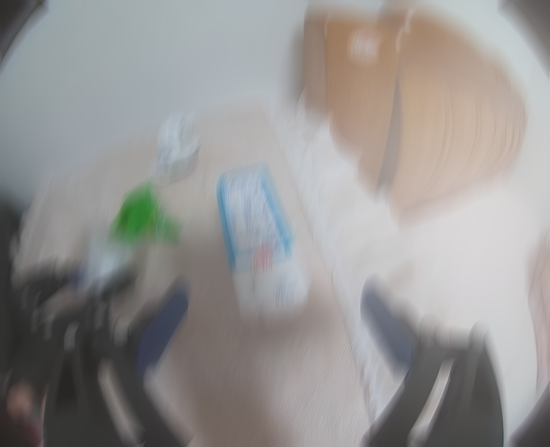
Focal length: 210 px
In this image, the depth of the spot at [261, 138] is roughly 29 cm.
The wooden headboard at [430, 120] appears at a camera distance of 29 cm.
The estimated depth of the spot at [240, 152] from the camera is 28 cm.
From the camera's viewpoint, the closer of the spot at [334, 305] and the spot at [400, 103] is the spot at [334, 305].
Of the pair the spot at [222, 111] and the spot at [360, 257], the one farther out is the spot at [222, 111].
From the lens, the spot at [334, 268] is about 19 cm away.
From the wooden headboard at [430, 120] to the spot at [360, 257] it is 34 cm.
